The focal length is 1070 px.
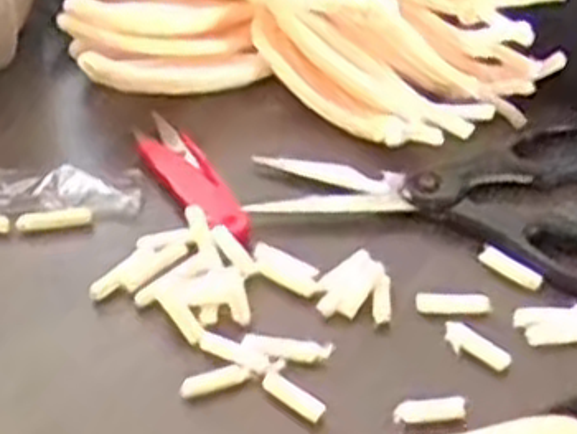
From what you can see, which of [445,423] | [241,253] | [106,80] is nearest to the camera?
[445,423]

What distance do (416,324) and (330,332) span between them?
0.04 m

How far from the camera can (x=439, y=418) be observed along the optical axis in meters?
0.40

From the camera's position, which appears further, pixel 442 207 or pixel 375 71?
pixel 375 71

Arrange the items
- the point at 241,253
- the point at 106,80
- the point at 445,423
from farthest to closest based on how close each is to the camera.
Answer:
the point at 106,80 > the point at 241,253 > the point at 445,423

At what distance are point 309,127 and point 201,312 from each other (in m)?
0.14

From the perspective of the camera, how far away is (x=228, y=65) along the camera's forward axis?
559 millimetres

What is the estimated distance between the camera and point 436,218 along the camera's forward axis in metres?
0.47

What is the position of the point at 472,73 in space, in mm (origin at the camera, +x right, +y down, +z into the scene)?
(94, -73, 540)

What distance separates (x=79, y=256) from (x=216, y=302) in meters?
0.07

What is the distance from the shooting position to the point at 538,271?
0.45m

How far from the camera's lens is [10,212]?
48.3 centimetres

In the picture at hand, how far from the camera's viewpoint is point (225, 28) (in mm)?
565

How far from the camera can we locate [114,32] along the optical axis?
552mm

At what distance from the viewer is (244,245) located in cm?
46.6

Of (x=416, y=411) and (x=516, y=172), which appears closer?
(x=416, y=411)

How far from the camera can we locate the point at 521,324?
1.415ft

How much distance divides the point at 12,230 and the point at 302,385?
15.8 cm

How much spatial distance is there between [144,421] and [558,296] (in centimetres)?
18.0

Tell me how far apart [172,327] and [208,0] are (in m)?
0.22

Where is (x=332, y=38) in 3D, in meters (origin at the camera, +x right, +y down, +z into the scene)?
(0.023, -0.093, 0.550)

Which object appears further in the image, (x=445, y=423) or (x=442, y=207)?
(x=442, y=207)

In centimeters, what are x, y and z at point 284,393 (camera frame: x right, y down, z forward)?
(-0.2, 6.6, 40.5)
